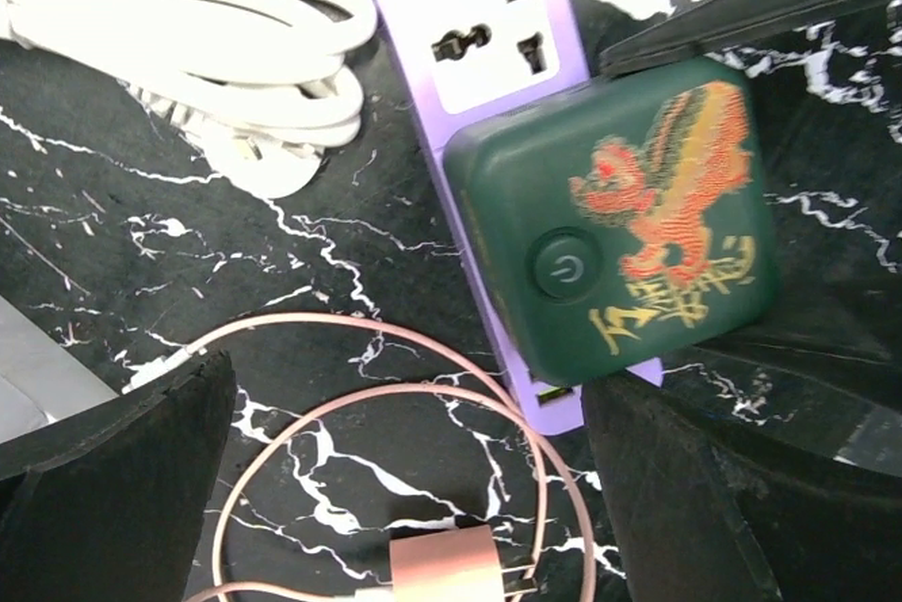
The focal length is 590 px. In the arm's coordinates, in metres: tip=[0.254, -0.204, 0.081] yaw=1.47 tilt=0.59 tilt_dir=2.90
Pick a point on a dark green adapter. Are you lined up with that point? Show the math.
Dark green adapter: at (607, 183)
Where the gripper would land: (393, 295)
Offset right in the picture ≈ 0.037 m
Offset up in the picture ≈ 0.049 m
Picture right, in the arm's axes = (cos(yaw), sin(yaw)) = (cos(1.47), sin(1.47)) = (0.101, 0.995)
Picture up, in the arm's axes = (-sin(yaw), cos(yaw)) = (-0.995, 0.101)
Move = offset right * picture right + offset up * picture up = 0.037 * (0.101, 0.995) + 0.049 * (-0.995, 0.101) = (-0.045, 0.042) m
Goal = tip + move = (0.254, -0.204) + (-0.045, 0.042) = (0.209, -0.162) m
Distance to move = sqrt((-0.045)^2 + 0.042^2) = 0.062 m
Lined up (within 0.02 m)? 0.062 >= 0.02, so no
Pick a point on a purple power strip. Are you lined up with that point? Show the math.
Purple power strip: at (551, 415)
Where the gripper would land: (393, 295)
Offset right in the picture ≈ 0.052 m
Offset up in the picture ≈ -0.034 m
Picture right, in the arm's axes = (cos(yaw), sin(yaw)) = (cos(1.47), sin(1.47)) = (0.101, 0.995)
Picture up, in the arm's axes = (-sin(yaw), cos(yaw)) = (-0.995, 0.101)
Move = offset right * picture right + offset up * picture up = 0.052 * (0.101, 0.995) + (-0.034) * (-0.995, 0.101) = (0.039, 0.048) m
Goal = tip + move = (0.254, -0.204) + (0.039, 0.048) = (0.293, -0.156) m
Distance to move = sqrt(0.039^2 + 0.048^2) = 0.062 m
Lined up (within 0.02 m)? 0.062 >= 0.02, so no
